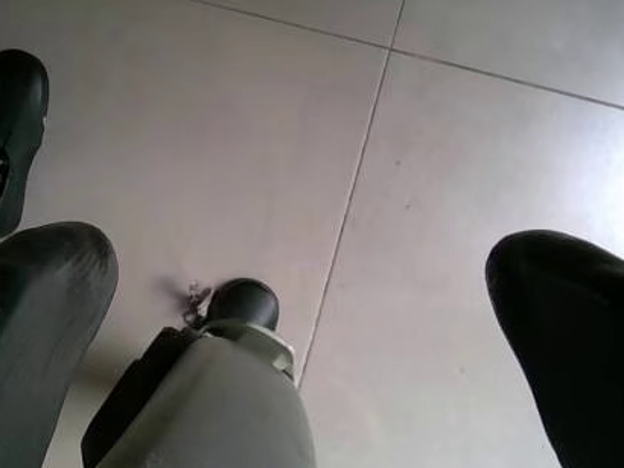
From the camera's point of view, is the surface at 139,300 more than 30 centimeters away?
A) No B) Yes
B
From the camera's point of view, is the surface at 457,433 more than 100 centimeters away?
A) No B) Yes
A
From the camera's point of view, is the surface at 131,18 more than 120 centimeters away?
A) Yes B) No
B
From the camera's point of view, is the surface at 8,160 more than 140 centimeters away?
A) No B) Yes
A
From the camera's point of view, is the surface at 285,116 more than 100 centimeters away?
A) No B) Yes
A
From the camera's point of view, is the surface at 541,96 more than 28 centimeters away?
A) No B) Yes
B
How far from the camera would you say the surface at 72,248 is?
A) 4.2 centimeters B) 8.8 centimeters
B
